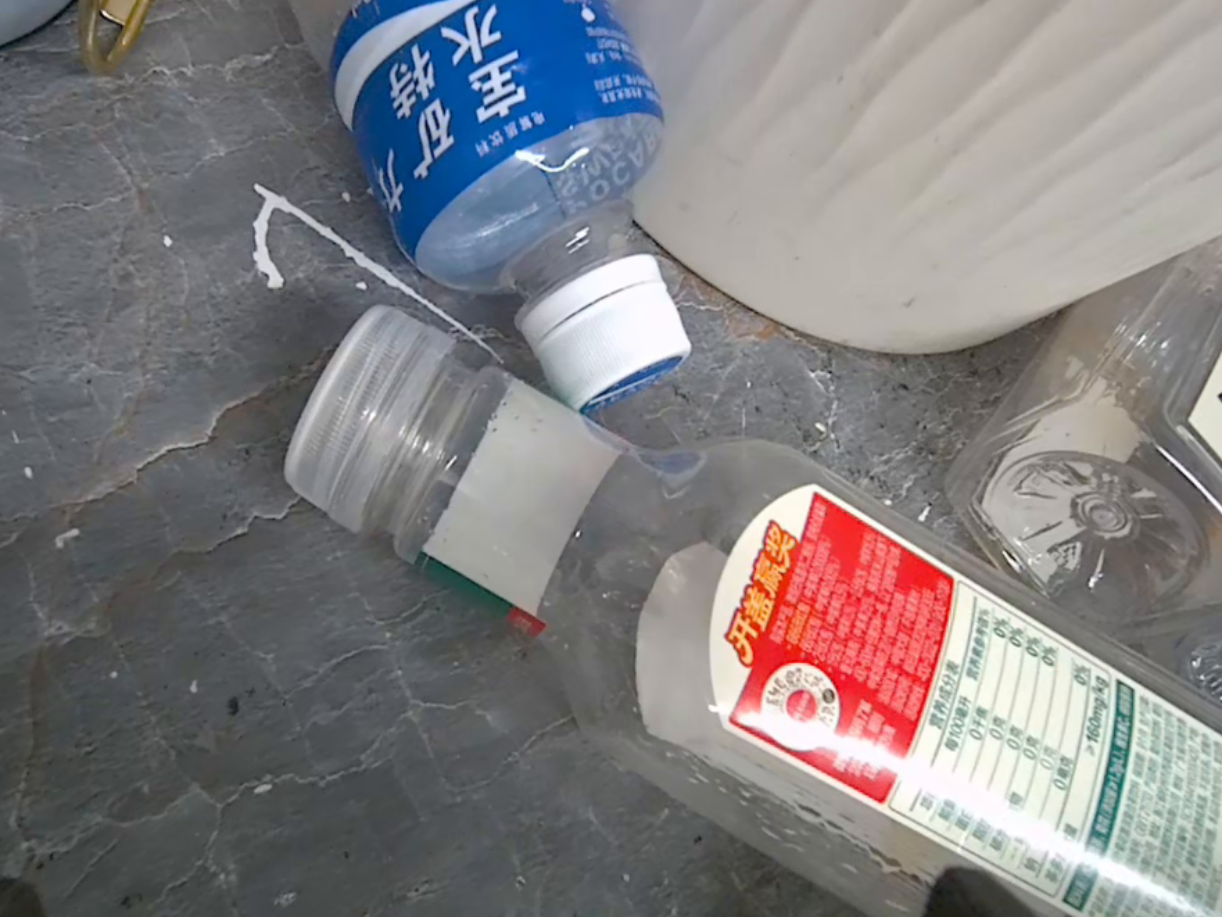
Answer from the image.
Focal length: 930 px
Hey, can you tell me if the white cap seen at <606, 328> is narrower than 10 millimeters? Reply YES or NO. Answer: NO
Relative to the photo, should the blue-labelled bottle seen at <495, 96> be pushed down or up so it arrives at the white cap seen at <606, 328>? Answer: down
